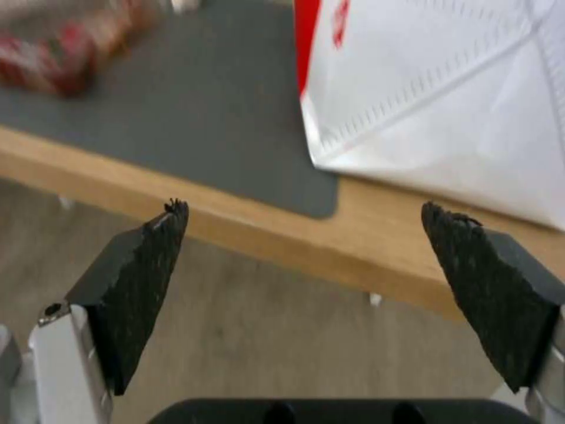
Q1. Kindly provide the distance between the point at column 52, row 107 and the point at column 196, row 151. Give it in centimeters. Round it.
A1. 12 cm

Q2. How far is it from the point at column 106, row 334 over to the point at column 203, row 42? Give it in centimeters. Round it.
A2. 32 cm

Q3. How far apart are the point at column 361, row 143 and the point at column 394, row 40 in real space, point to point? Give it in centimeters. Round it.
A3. 5 cm

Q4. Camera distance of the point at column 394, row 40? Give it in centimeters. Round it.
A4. 17 cm

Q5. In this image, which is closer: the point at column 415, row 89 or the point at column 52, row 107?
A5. the point at column 415, row 89

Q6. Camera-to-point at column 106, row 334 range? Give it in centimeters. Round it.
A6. 7 cm

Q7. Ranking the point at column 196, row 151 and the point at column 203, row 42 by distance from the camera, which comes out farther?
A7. the point at column 203, row 42

